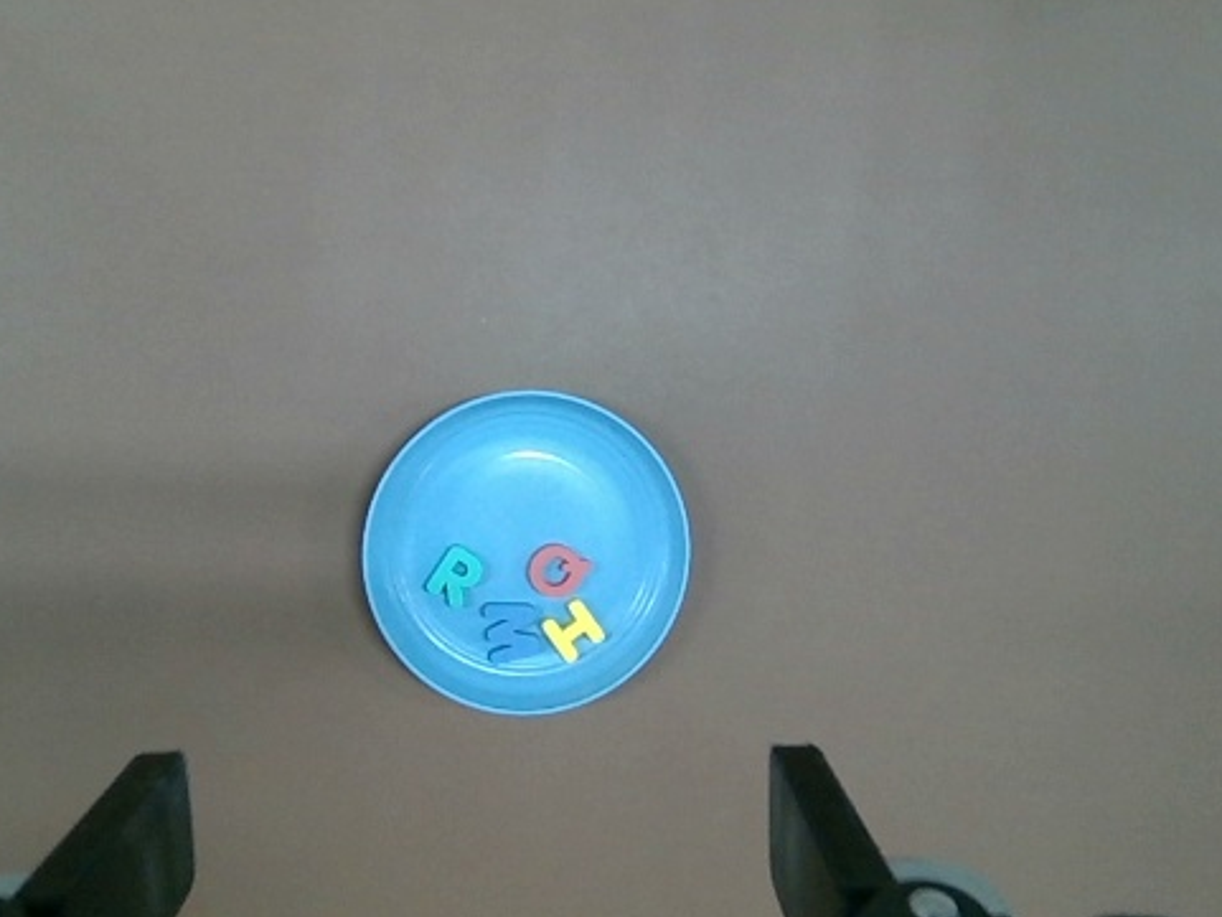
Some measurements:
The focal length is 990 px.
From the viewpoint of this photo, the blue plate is 61.0 cm away.
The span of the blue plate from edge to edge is 19.6 cm.
